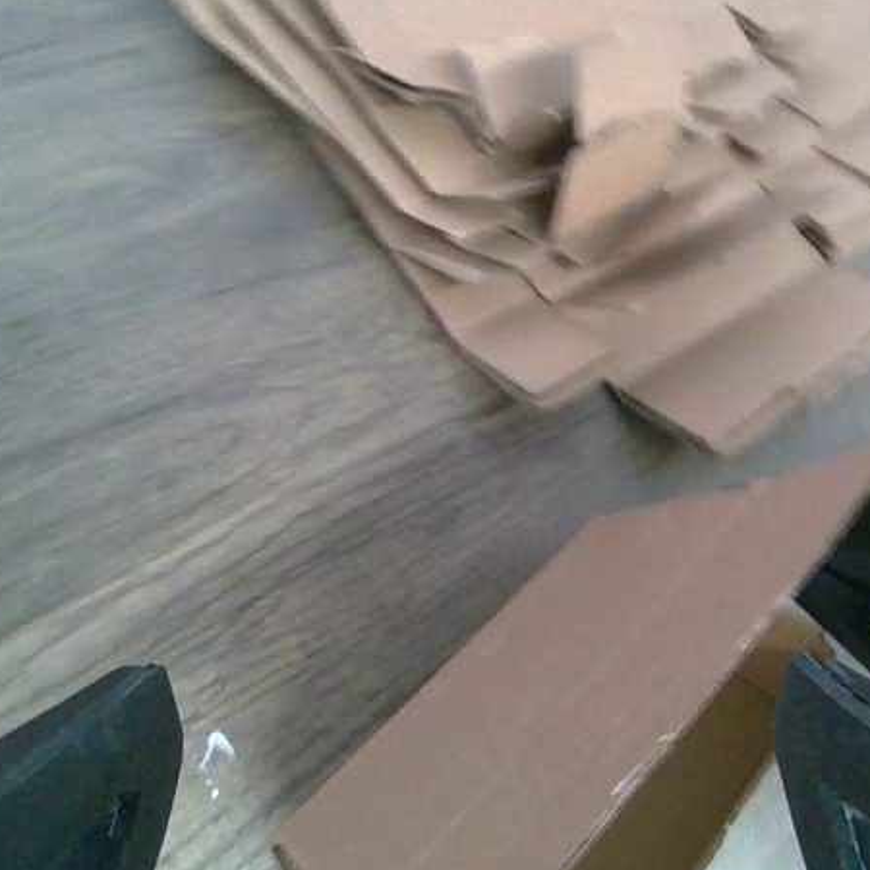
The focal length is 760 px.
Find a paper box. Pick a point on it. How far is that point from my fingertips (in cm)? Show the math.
Where the fingertips would meet: at (478, 706), depth ~ 9.5 cm
Paper box: at (584, 751), depth ~ 18.1 cm
Ahead = object depth - fingertip depth = 18.1 - 9.5 = 8.6 cm
Right of the fingertips ~ 2.6 cm
Down from the fingertips ~ 4.2 cm
Distance = sqrt(ahead**2 + right**2 + down**2) = sqrt(8.6**2 + 2.6**2 + 4.2**2) = 9.9 cm
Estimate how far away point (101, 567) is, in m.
0.303
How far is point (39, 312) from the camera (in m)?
0.339
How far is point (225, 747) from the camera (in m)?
0.289
